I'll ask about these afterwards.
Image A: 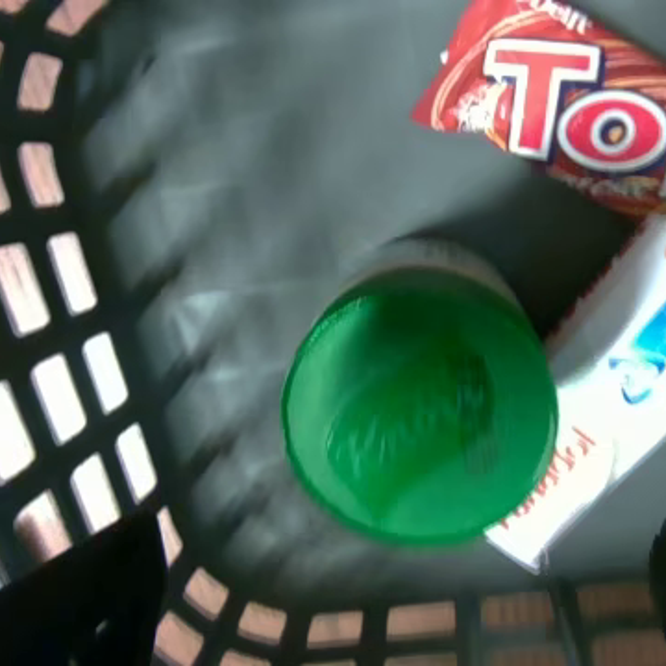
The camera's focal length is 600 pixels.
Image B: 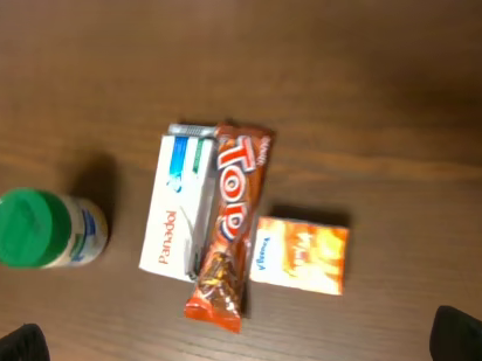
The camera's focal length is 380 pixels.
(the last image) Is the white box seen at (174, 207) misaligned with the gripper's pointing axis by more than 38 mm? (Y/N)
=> Y
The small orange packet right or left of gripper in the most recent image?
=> right
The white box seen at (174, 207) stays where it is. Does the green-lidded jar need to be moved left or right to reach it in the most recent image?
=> right
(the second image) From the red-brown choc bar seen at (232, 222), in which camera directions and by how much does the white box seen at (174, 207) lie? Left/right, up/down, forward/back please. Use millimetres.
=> left by 50 mm; up by 13 mm; forward by 14 mm
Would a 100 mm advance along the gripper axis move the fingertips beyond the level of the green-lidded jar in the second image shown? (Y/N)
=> N
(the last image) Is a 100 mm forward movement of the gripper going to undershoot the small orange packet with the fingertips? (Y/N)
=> Y
